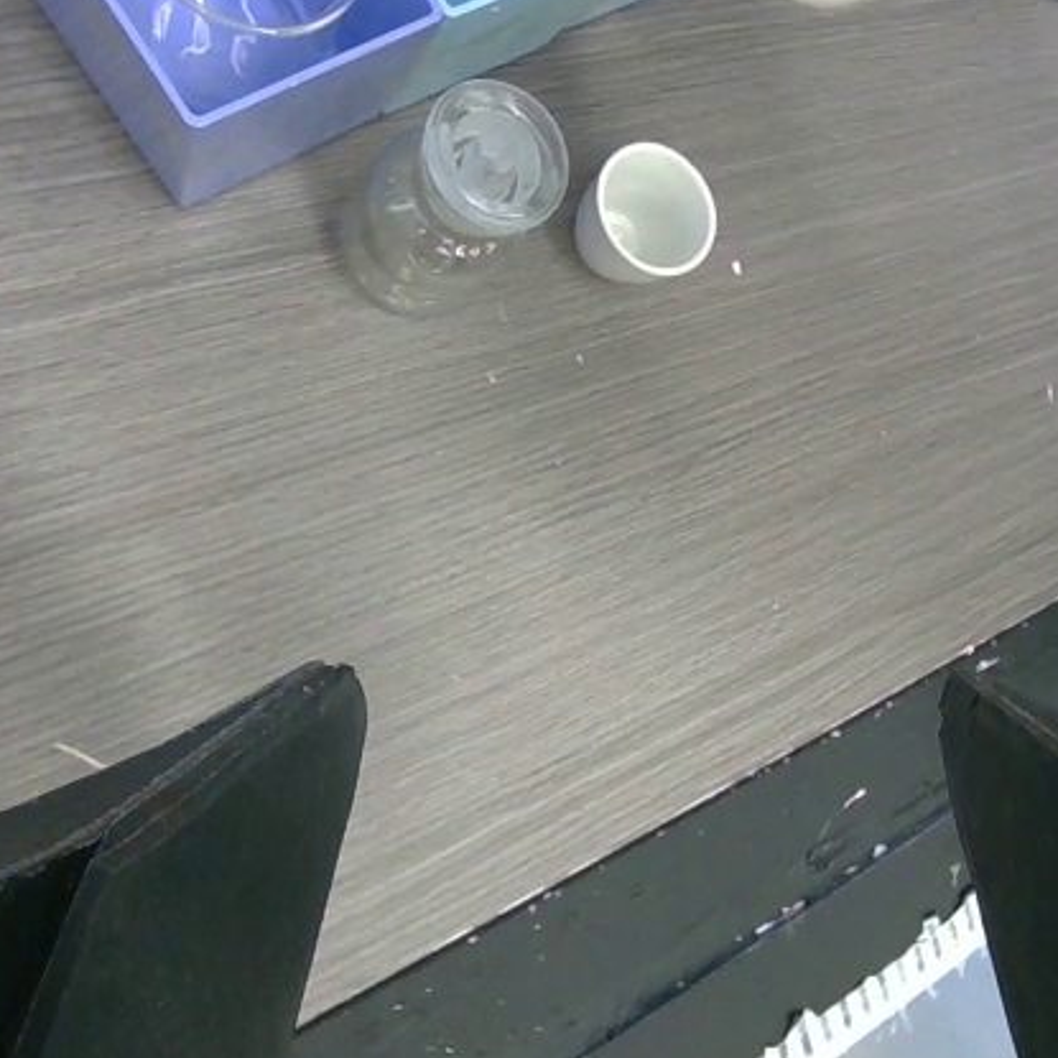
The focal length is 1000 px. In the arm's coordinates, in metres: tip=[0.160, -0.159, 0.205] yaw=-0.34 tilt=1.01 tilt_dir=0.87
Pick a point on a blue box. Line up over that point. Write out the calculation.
Blue box: pixel (202, 156)
Going straight down, the gripper lands at: (353, 636)
Error right in the picture ≈ -0.050 m
Error up in the picture ≈ 0.126 m
Picture right, in the arm's axes = (cos(yaw), sin(yaw)) = (cos(-0.34), sin(-0.34)) = (0.943, -0.333)
Picture up, in the arm's axes = (-sin(yaw), cos(yaw)) = (0.333, 0.943)
Move = error right × picture right + error up × picture up = -0.050 × (0.943, -0.333) + 0.126 × (0.333, 0.943) = (-0.005, 0.135) m
Target = tip + move = (0.160, -0.159) + (-0.005, 0.135) = (0.155, -0.024) m
Distance to move = √((-0.005)² + 0.135²) = 0.135 m
Lined up already (within 0.02 m)? 0.135 ≥ 0.02, so no
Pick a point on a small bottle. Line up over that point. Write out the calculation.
Small bottle: pixel (470, 182)
Going straight down, the gripper lands at: (353, 636)
Error right in the picture ≈ 0.007 m
Error up in the picture ≈ 0.115 m
Picture right, in the arm's axes = (cos(yaw), sin(yaw)) = (cos(-0.34), sin(-0.34)) = (0.943, -0.333)
Picture up, in the arm's axes = (-sin(yaw), cos(yaw)) = (0.333, 0.943)
Move = error right × picture right + error up × picture up = 0.007 × (0.943, -0.333) + 0.115 × (0.333, 0.943) = (0.045, 0.106) m
Target = tip + move = (0.160, -0.159) + (0.045, 0.106) = (0.205, -0.053) m
Distance to move = √(0.045² + 0.106²) = 0.115 m
Lined up already (within 0.02 m)? 0.115 ≥ 0.02, so no
